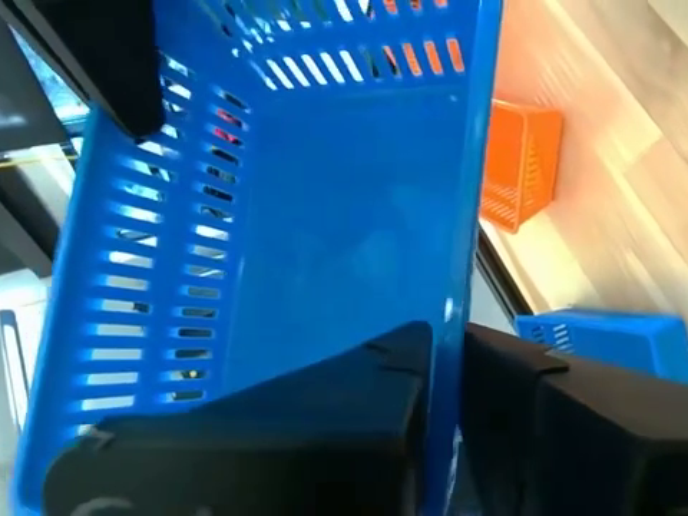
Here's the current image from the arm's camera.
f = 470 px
**To centre the orange basket at (533, 123), which direction would be productive to pan, right or left?**
right

**Drag the orange basket at (533, 123) horizontally toward the nearest side edge of the frame. Which of its sides is at the front, right or left?**
right

